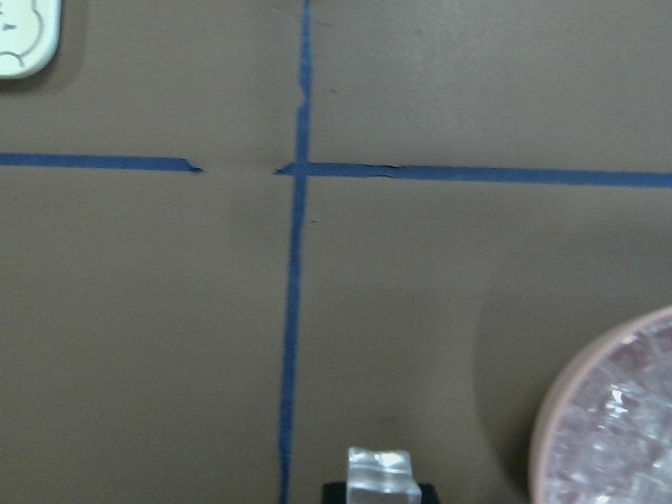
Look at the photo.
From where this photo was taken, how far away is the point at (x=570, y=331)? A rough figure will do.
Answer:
Approximately 0.33 metres
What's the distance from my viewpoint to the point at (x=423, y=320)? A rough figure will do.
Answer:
Approximately 0.34 metres
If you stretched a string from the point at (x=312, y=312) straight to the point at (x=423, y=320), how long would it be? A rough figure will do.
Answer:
Approximately 0.08 metres
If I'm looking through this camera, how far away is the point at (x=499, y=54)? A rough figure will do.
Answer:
Approximately 0.34 metres
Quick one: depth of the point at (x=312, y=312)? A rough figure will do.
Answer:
Approximately 0.35 metres
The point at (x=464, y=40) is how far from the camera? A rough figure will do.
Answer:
Approximately 0.35 metres
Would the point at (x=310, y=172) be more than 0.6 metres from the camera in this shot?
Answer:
No
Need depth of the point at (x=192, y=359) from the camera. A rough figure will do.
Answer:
Approximately 0.35 metres
